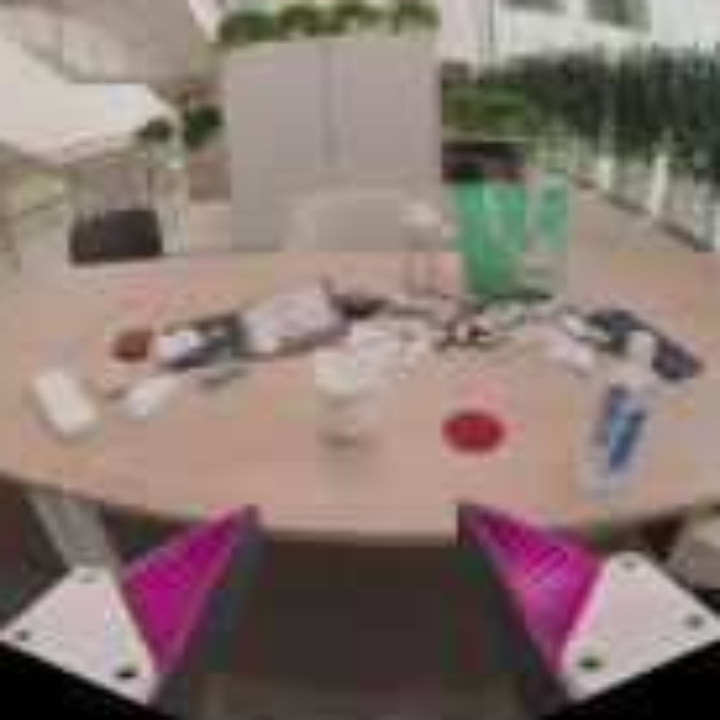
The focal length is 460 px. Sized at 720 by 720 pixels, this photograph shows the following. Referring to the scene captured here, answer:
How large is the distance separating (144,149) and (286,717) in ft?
12.416

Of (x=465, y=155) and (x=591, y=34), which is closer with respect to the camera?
(x=465, y=155)

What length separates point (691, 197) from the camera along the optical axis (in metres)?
2.680

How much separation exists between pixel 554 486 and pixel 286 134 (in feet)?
10.332

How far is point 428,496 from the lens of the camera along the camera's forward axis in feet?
1.799

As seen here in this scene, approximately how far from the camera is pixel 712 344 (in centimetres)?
80.7

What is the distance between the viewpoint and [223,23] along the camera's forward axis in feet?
8.545

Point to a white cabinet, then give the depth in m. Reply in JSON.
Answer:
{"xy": [328, 128], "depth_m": 2.998}

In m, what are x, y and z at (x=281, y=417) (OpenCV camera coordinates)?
(-0.121, 0.090, 0.698)

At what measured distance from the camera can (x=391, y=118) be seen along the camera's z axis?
2.939 m

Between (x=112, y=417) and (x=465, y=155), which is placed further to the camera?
(x=465, y=155)

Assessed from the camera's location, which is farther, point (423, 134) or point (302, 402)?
point (423, 134)

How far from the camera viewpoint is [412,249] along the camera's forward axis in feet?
3.260

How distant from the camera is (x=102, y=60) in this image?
13.429 ft

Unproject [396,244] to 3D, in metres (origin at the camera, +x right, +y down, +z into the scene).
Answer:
(0.118, -0.369, 1.437)

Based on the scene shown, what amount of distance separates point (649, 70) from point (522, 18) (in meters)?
3.647

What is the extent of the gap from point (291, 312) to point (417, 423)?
0.417 m

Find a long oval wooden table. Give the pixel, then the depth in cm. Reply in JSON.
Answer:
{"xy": [559, 470], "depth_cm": 56.3}

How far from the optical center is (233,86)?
2.817m

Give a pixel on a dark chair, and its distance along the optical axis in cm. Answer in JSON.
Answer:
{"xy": [118, 233], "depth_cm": 173.5}
